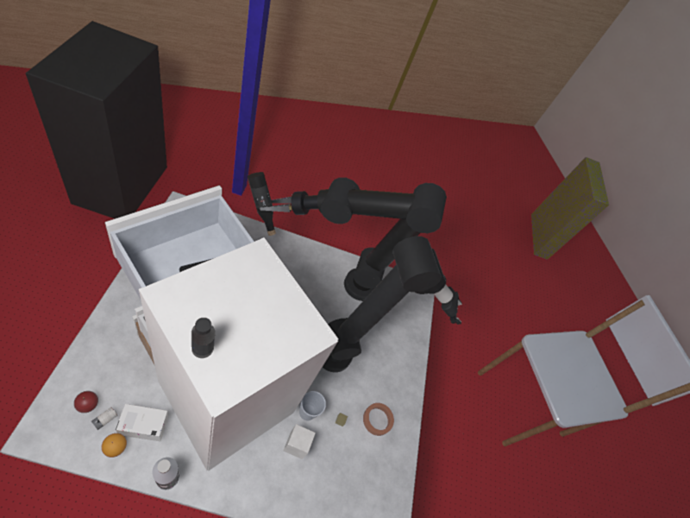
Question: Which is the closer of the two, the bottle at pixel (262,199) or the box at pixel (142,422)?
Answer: box

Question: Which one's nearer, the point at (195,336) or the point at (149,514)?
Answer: point at (195,336)

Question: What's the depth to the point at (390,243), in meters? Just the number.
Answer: 1.51

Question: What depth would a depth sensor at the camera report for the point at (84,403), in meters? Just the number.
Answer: 1.26

